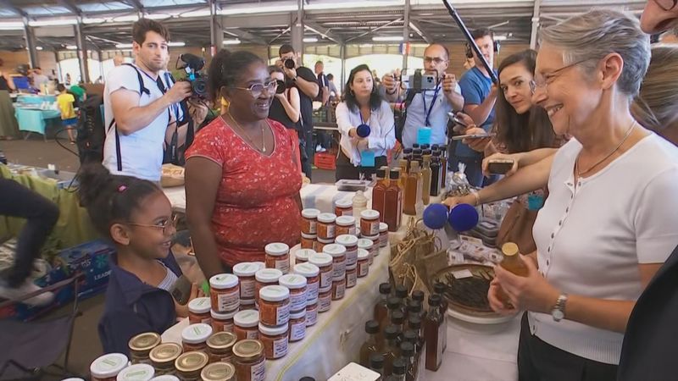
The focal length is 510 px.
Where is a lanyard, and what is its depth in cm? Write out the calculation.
Location: (431, 104)
Endpoints: (426, 126), (436, 86)
Size in pixels = √((436 - 426)² + (126 - 86)²) = 41 px
Physical size ≈ 28.1 cm
Distance from the camera = focal length × physical size / size in pixels = 510 × 28.1 / 41 = 349.5 cm
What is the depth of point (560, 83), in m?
1.299
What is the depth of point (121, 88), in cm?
264.4
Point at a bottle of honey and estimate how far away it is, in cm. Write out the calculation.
Location: (393, 202)
Endpoints: (392, 230), (395, 168)
Size in pixels = √((395 - 392)² + (230 - 168)²) = 62 px
Physical size ≈ 23.7 cm
Distance from the camera = focal length × physical size / size in pixels = 510 × 23.7 / 62 = 195.0 cm
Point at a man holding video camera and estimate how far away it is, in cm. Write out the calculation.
Location: (146, 108)
Endpoints: (139, 178), (152, 20)
Size in pixels = √((152 - 139)² + (178 - 20)²) = 159 px
Physical size ≈ 85.7 cm
Distance from the camera = focal length × physical size / size in pixels = 510 × 85.7 / 159 = 274.9 cm
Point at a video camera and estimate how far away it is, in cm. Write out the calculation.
Location: (195, 74)
Endpoints: (187, 53), (203, 98)
Size in pixels = √((203 - 187)² + (98 - 53)²) = 48 px
Physical size ≈ 26.9 cm
Distance from the camera = focal length × physical size / size in pixels = 510 × 26.9 / 48 = 285.8 cm
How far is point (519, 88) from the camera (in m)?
2.189
